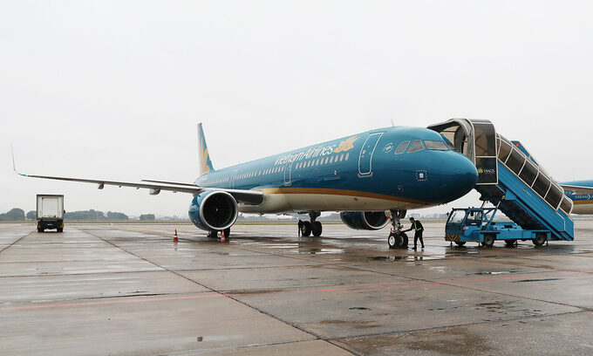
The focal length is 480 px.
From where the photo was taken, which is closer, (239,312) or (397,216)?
(239,312)

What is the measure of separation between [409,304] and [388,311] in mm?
520

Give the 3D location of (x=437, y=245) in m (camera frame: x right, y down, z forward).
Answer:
(4.99, 2.39, 17.05)

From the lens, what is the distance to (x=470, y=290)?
6.98 meters

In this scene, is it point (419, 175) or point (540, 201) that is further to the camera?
point (540, 201)

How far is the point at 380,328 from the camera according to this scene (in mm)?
4691

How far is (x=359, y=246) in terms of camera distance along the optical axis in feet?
54.1

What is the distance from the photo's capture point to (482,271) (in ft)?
30.1

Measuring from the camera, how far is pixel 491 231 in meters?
15.7

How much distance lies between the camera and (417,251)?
13812 millimetres

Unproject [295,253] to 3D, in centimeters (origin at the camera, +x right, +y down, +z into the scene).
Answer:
(-4, 212, 1350)

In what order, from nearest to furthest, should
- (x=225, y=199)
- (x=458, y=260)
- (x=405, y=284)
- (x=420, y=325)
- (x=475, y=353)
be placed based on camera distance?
(x=475, y=353)
(x=420, y=325)
(x=405, y=284)
(x=458, y=260)
(x=225, y=199)

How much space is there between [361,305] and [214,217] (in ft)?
49.6

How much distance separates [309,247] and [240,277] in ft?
25.1

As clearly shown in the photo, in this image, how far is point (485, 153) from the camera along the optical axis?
1608 cm

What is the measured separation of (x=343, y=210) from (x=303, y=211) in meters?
3.47

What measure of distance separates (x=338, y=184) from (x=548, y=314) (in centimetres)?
1112

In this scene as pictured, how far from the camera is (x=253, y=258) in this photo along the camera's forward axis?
39.2 ft

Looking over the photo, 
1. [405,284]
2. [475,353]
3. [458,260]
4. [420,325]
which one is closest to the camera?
[475,353]

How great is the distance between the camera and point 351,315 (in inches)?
209

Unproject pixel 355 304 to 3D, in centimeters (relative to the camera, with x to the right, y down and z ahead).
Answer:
(73, 156, 595)

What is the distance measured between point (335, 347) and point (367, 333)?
576 mm

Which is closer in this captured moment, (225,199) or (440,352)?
(440,352)
